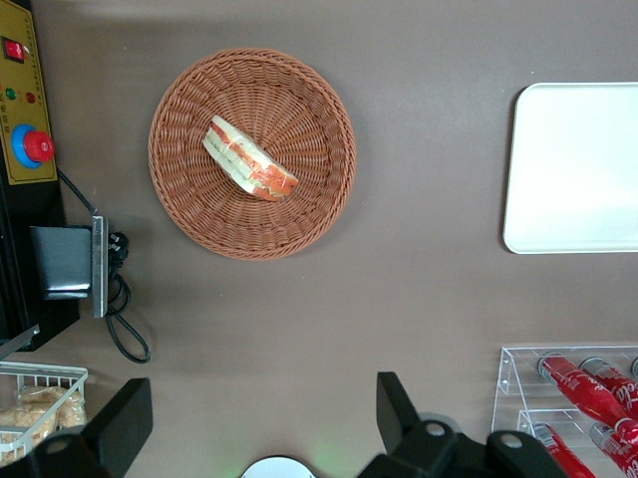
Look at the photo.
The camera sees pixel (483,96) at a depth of 23 in.
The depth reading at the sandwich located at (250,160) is 19 in.
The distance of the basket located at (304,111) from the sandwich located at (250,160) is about 6 in.
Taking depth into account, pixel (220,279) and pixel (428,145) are 16 in apart.
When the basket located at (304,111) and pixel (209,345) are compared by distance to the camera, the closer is the basket located at (304,111).
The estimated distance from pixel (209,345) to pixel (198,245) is 7 in.
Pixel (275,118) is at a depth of 23 in.
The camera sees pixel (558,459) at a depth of 25 in.
